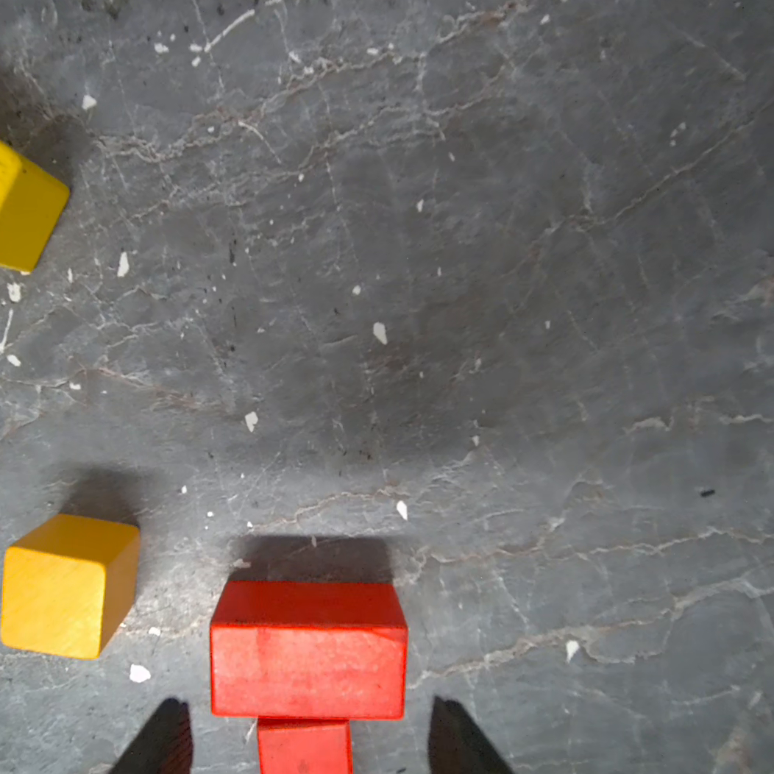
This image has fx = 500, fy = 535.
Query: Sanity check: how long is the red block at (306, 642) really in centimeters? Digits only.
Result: 5.9
